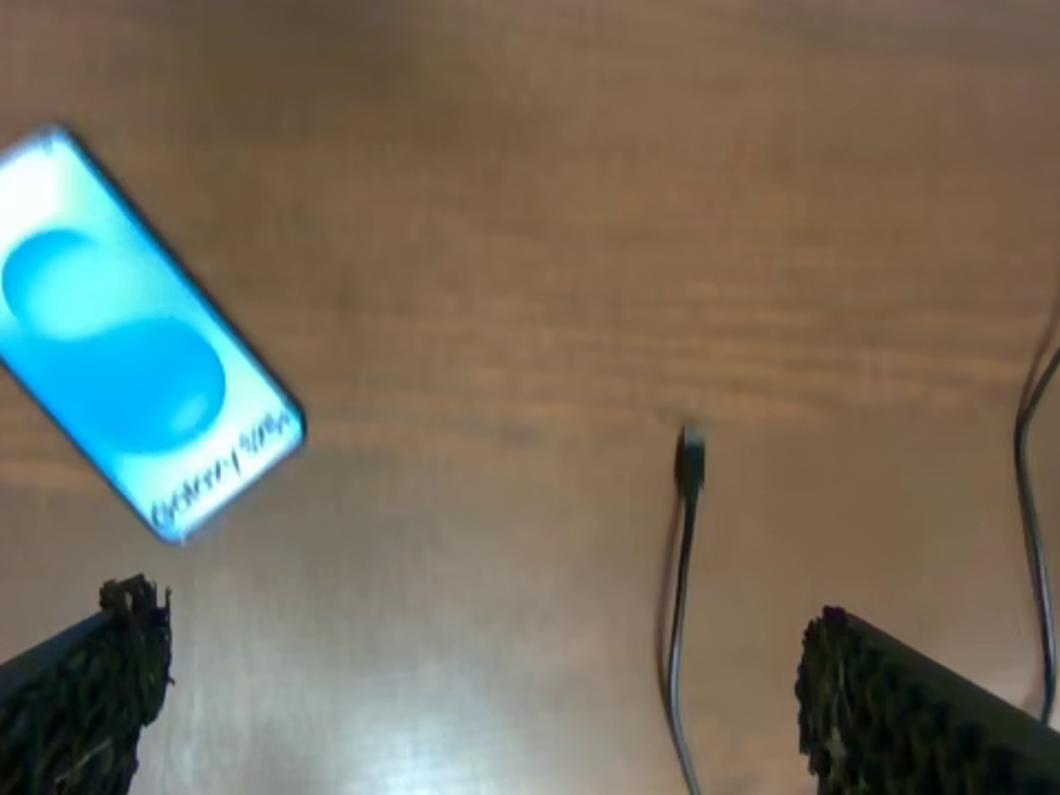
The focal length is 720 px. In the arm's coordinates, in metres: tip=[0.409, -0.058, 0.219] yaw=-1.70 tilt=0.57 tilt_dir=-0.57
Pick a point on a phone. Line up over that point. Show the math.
Phone: pixel (102, 332)
Going straight down, the gripper lands at: (342, 502)
Gap right in the picture ≈ -0.097 m
Gap up in the picture ≈ 0.070 m
Picture right, in the arm's axes = (cos(yaw), sin(yaw)) = (cos(-1.70), sin(-1.70)) = (-0.129, -0.992)
Picture up, in the arm's axes = (-sin(yaw), cos(yaw)) = (0.992, -0.129)
Move = gap right × picture right + gap up × picture up = -0.097 × (-0.129, -0.992) + 0.070 × (0.992, -0.129) = (0.082, 0.087) m
Goal = tip + move = (0.409, -0.058) + (0.082, 0.087) = (0.491, 0.029) m
Length of the move = √(0.082² + 0.087²) = 0.120 m
Lined up to begin with (within 0.02 m)? 0.120 ≥ 0.02, so no
